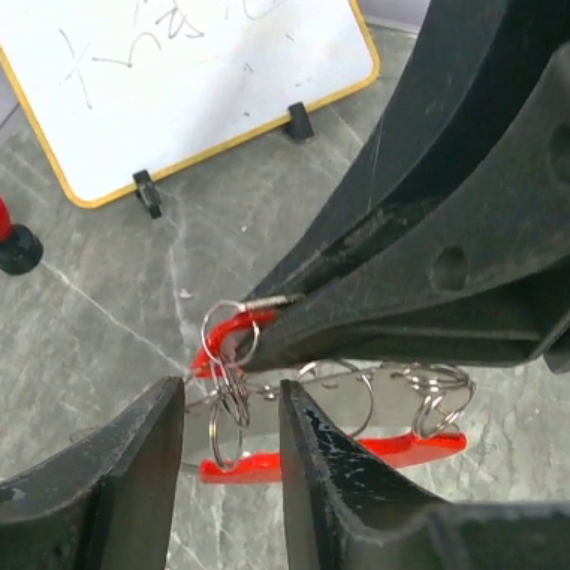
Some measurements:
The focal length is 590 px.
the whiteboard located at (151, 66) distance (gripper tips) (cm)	42.6
